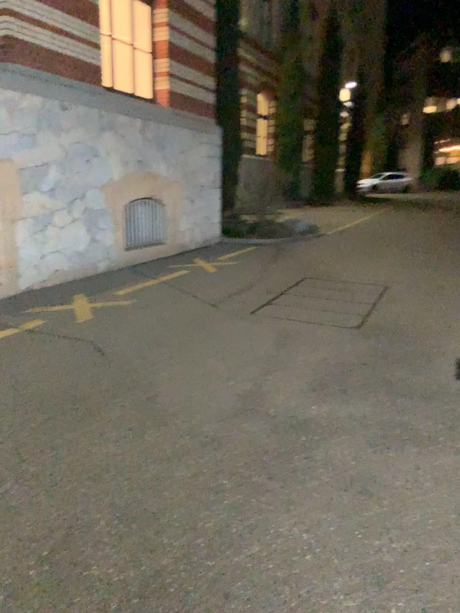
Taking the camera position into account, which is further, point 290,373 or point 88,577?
point 290,373

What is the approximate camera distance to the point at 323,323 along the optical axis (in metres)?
4.84

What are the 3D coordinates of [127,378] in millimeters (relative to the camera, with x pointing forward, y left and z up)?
(3688, 740, -570)

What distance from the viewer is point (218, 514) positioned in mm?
2283

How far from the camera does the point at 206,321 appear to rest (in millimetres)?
4832

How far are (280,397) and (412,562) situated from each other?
1.53m

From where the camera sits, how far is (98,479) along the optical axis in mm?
2531

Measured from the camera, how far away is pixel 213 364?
3969 mm

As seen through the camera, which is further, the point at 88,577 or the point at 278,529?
the point at 278,529

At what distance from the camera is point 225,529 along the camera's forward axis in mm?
2193

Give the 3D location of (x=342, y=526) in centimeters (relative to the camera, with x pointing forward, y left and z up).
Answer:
(222, -50, -99)

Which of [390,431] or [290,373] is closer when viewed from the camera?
[390,431]

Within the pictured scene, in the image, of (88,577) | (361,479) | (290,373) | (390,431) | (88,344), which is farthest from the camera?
(88,344)

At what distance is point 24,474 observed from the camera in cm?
256

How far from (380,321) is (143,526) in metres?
3.33

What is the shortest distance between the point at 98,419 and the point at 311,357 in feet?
5.96

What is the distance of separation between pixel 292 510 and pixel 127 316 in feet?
9.88

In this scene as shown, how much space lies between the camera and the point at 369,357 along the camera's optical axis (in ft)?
13.7

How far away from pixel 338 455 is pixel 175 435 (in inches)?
36.4

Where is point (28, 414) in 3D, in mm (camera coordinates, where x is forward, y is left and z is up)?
(3168, 1248, -714)

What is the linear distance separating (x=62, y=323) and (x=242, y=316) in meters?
1.71

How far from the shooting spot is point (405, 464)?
2695 millimetres

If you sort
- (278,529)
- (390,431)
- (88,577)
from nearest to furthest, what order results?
(88,577)
(278,529)
(390,431)
